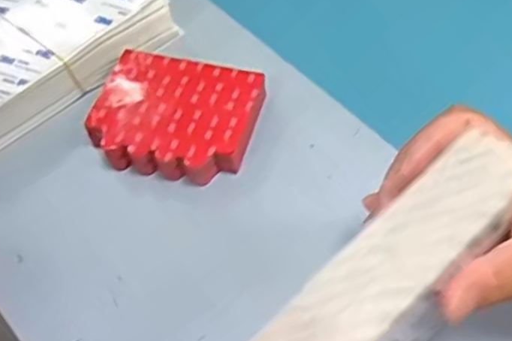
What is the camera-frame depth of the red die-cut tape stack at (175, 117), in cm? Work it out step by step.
Edges: (92, 105), (252, 135)
Real span parallel to the image plane ≈ 11.5 cm
Apparent span = √((252 - 92)² + (135 - 105)²) = 163 px
Focal length ≈ 590 px
Depth = focal length × real span / apparent span = 590 × 11.5 / 163 = 41.6 cm
